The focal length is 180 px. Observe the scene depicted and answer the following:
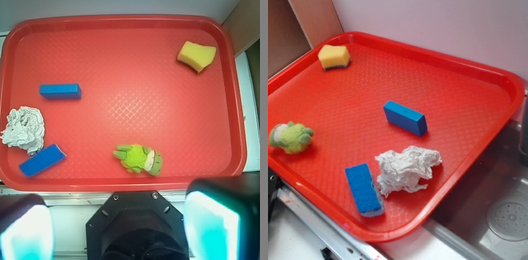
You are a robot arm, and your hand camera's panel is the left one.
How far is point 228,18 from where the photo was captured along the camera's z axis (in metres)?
0.312

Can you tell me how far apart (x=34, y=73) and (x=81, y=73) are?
81 millimetres

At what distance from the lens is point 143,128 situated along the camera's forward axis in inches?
11.66

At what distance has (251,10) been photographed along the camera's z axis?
9.92 inches

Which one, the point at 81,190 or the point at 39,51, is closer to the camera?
the point at 81,190

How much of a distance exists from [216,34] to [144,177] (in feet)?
0.931

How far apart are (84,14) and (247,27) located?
27.1cm

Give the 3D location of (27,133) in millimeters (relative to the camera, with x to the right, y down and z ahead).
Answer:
(-145, 5, 242)

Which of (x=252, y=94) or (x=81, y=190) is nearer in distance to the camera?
(x=81, y=190)

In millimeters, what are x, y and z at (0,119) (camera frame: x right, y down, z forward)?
(-211, -18, 272)

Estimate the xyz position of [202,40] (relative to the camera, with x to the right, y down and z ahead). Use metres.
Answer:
(0.133, -0.162, 0.323)

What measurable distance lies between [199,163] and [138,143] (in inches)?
4.15

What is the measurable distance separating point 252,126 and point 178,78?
15.5 cm

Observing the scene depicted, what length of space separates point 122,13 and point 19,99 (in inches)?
9.20

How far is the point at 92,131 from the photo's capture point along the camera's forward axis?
29.0 centimetres

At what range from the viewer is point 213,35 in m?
0.324

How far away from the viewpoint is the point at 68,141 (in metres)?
0.286

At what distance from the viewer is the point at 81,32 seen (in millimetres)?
312

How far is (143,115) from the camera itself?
29.9cm

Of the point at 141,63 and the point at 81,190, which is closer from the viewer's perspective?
the point at 81,190

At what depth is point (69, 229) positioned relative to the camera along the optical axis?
271 mm
